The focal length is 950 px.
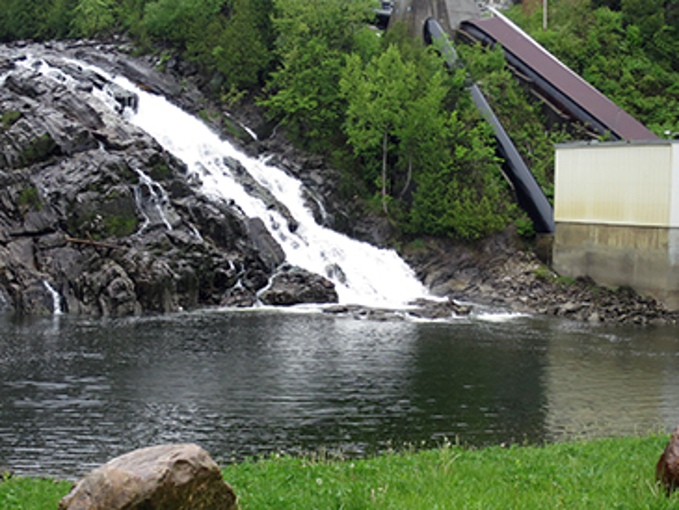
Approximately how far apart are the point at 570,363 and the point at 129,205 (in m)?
21.4

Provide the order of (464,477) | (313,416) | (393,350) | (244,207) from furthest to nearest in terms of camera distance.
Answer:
(244,207) → (393,350) → (313,416) → (464,477)

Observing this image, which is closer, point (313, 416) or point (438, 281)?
point (313, 416)

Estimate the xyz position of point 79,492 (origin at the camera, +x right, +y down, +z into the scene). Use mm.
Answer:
(-2471, 2250, 9098)

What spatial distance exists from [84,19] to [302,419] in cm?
5555

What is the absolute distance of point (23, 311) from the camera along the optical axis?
36.9 metres

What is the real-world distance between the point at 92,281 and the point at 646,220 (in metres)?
23.9

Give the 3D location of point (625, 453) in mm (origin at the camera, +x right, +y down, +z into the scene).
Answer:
(4466, 3087, 14736)

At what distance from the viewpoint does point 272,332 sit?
33.9 meters

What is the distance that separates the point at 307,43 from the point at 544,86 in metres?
14.3

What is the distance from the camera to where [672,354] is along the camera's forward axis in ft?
105

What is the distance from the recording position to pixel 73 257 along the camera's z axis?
39389 millimetres

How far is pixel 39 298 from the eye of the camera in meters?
37.6

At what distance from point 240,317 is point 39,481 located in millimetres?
23064

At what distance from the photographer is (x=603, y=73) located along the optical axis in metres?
60.6

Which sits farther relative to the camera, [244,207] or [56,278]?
[244,207]

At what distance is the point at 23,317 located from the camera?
36.1m

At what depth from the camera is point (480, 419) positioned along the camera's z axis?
22.1 meters

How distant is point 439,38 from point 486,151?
10.3 m

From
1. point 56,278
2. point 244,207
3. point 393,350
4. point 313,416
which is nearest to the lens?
point 313,416

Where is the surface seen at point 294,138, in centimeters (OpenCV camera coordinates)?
(-263, -686, 5589)

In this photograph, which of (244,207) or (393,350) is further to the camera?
(244,207)

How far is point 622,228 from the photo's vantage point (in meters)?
43.0
